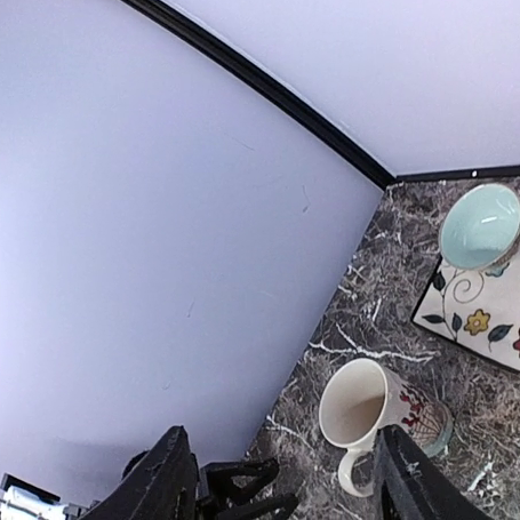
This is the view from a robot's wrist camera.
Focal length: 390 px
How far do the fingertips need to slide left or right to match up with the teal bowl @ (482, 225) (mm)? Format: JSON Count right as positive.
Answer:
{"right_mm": 250}
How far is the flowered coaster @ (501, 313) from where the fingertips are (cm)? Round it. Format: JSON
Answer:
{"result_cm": 40}
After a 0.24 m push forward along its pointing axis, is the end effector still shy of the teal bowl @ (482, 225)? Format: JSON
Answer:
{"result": true}
